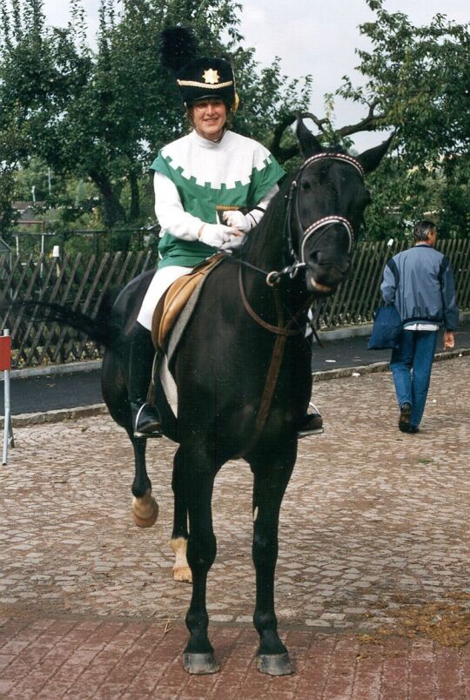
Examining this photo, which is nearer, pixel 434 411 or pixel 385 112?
pixel 434 411

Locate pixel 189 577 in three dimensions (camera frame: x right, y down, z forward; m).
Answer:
(-0.27, 1.33, 6.48)

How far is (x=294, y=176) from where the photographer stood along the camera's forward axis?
15.8ft

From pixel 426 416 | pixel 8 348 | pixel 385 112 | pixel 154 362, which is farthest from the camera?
pixel 385 112

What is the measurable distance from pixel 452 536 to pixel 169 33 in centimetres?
382

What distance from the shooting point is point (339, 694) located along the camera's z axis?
15.7 ft

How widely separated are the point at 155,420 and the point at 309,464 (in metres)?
4.44

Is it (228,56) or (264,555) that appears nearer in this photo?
(264,555)

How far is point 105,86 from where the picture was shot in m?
31.7

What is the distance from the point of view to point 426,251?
41.5 ft

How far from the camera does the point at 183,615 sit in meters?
5.88

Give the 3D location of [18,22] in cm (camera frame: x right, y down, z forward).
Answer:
(-654, -990, 3353)

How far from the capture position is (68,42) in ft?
109

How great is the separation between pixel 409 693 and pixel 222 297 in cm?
197

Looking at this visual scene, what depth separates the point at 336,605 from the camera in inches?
238

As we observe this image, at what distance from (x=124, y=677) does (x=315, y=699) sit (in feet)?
2.81

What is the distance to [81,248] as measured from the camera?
3775cm

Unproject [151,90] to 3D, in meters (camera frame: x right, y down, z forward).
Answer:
(-2.38, -7.35, 31.50)

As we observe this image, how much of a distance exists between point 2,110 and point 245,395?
97.5 ft

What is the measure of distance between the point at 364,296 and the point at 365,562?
58.0 feet

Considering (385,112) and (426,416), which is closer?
(426,416)

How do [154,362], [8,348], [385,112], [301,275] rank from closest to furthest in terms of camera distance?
[301,275], [154,362], [8,348], [385,112]

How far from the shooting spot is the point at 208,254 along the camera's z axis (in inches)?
235
